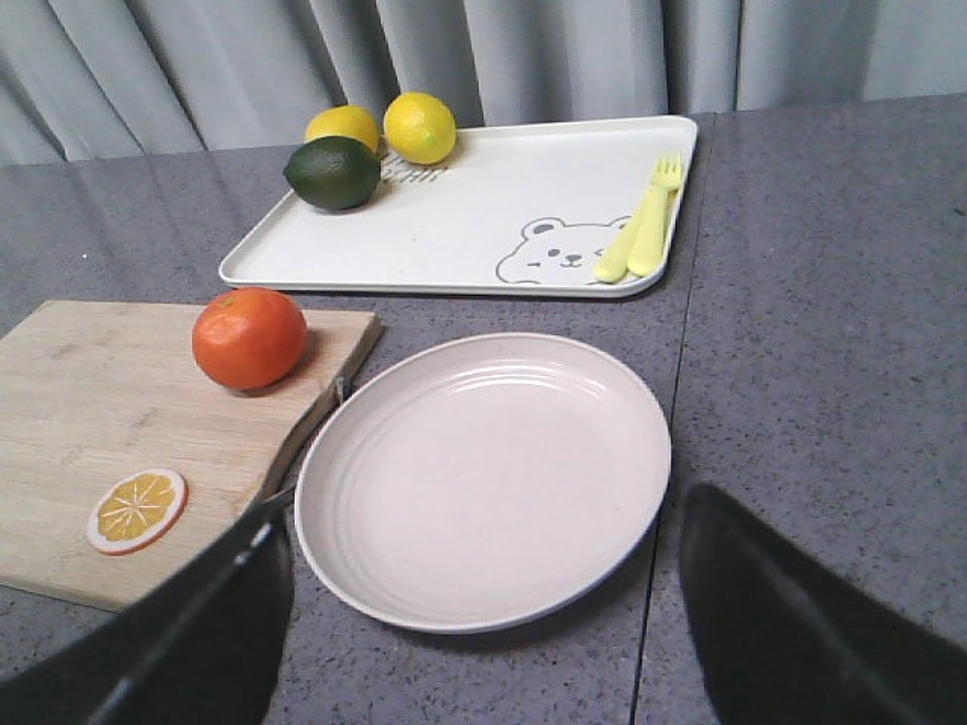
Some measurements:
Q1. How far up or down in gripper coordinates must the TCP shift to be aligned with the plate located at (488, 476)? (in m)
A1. Down 0.138 metres

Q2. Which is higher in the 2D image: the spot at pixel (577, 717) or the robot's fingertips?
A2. The robot's fingertips

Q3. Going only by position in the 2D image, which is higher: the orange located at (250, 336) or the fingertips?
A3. The orange located at (250, 336)

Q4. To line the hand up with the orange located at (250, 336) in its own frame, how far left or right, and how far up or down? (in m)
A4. Left 0.146 metres, then down 0.085 metres

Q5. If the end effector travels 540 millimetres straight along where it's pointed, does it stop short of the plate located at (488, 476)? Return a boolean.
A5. False

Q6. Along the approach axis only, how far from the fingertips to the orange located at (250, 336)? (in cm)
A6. 33.3 centimetres

